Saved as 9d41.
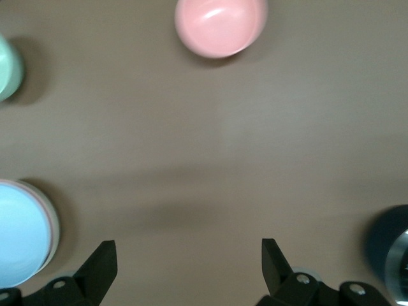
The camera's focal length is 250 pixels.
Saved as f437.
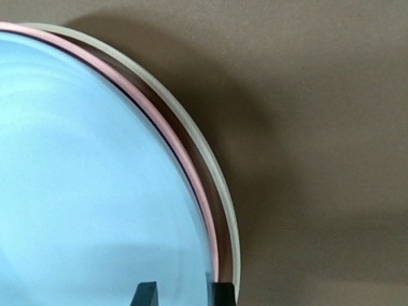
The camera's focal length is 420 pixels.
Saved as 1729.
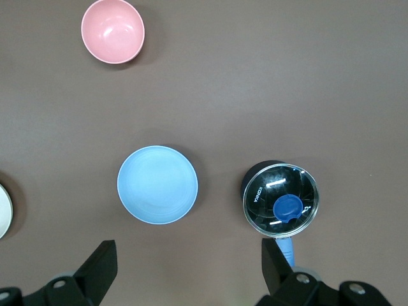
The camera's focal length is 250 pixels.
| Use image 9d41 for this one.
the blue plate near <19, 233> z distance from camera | 47 centimetres. |
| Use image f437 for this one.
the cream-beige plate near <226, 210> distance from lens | 17 centimetres. |
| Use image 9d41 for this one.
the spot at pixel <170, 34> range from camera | 44 centimetres. |
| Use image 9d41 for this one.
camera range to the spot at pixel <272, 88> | 43 centimetres. |
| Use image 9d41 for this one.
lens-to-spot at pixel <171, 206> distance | 46 centimetres. |
